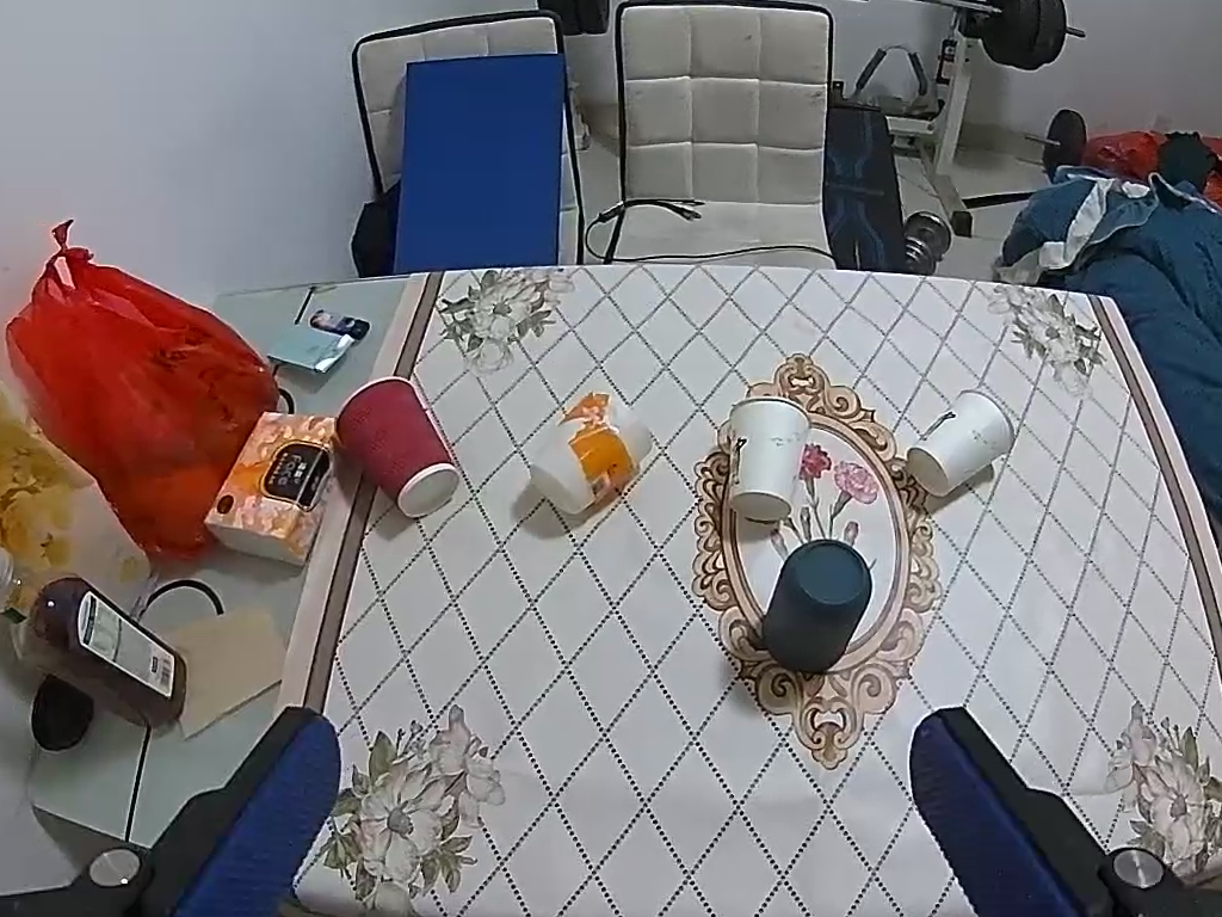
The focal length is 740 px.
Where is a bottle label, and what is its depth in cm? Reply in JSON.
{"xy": [109, 631], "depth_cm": 46.1}
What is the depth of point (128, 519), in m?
0.587
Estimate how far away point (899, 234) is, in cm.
172.1
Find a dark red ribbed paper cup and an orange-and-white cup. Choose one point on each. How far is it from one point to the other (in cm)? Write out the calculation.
Dark red ribbed paper cup: at (387, 431), depth ~ 61.3 cm
Orange-and-white cup: at (592, 453), depth ~ 59.4 cm
Difference across the image ~ 18.1 cm
Depth difference = 61.3 - 59.4 = 1.9 cm
Distance = sqrt(difference across the image**2 + depth difference**2) = sqrt(18.1**2 + 1.9**2) = 18.2 cm
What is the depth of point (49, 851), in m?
0.506
